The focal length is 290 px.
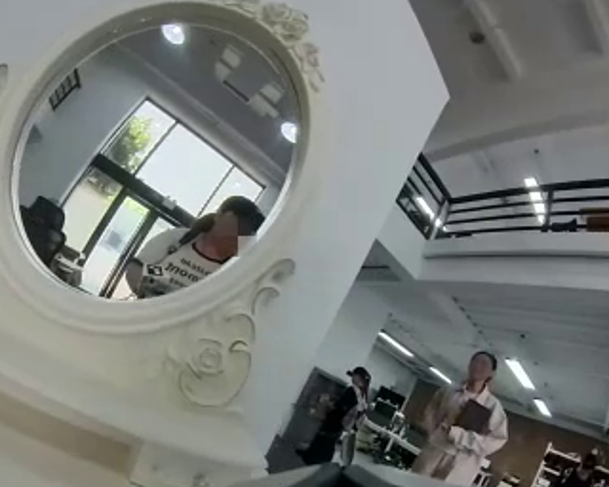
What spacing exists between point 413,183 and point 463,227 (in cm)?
85.9

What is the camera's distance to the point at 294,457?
2.816 m

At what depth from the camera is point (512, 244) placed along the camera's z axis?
7.273 ft

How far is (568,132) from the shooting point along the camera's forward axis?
10.189ft

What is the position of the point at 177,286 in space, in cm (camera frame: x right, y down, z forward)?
(-20.3, 6.1, 44.5)

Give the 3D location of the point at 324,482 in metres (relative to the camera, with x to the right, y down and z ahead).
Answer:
(0.005, 0.080, 0.074)

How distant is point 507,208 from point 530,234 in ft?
3.116

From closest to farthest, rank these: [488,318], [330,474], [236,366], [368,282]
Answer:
[330,474] → [236,366] → [488,318] → [368,282]

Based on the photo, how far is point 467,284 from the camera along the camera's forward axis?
2537mm

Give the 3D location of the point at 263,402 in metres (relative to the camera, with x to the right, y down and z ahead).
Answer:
(-0.090, 0.312, 0.512)

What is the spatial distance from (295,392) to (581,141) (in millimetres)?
4920

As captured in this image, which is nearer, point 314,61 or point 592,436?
point 314,61

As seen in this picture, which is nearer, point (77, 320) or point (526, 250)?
point (77, 320)

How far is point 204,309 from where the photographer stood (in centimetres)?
44.3

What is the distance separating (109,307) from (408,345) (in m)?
5.144

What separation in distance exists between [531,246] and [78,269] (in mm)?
2802

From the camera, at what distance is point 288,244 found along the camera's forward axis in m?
0.533

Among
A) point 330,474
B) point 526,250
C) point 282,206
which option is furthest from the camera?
point 526,250

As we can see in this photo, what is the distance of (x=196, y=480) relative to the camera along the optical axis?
0.288 meters

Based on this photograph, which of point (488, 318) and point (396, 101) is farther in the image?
point (488, 318)

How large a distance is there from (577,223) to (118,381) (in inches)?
133.86

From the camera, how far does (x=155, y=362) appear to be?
404 mm

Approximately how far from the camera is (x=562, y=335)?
242.9 cm
